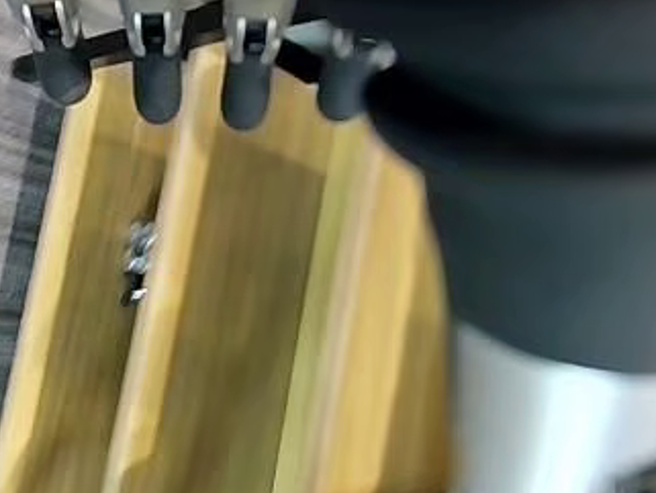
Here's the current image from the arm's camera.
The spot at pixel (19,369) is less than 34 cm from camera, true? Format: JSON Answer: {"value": false}
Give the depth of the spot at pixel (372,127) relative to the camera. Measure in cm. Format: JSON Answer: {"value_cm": 7.1}
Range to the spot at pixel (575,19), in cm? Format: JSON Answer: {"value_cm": 4.9}
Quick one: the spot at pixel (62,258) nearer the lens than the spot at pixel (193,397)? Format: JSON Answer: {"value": false}
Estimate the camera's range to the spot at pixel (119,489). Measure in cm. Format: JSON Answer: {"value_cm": 49.2}
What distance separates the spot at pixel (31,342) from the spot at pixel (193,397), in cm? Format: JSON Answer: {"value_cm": 19.8}
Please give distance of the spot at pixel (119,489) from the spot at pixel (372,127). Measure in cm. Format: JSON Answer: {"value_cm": 49.6}
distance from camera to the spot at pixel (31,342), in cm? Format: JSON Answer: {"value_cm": 61.4}
